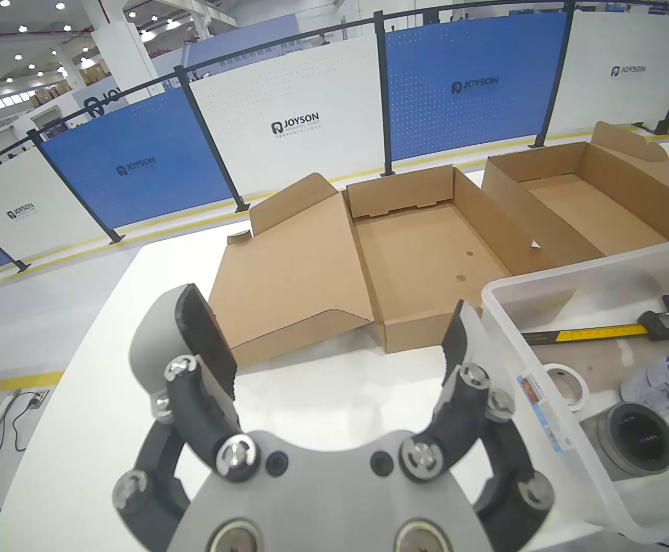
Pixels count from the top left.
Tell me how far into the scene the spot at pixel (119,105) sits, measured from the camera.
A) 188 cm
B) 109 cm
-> A) 188 cm
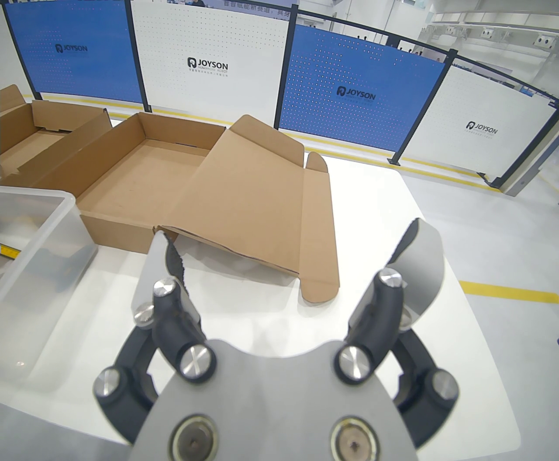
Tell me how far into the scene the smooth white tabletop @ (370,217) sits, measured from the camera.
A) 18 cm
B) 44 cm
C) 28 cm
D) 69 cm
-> B) 44 cm
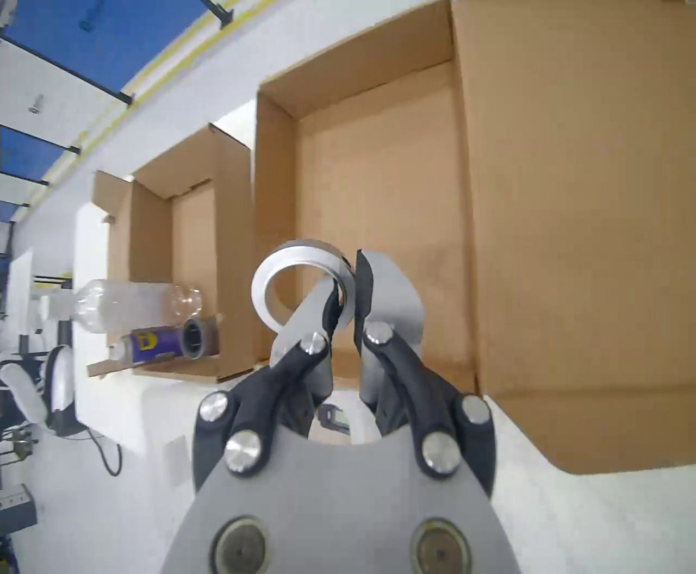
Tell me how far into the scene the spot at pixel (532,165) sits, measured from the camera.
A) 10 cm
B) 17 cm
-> B) 17 cm
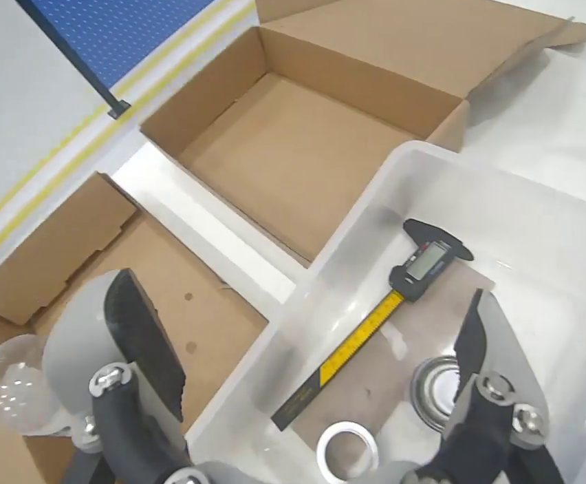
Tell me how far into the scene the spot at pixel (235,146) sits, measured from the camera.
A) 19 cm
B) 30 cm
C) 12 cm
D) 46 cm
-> D) 46 cm
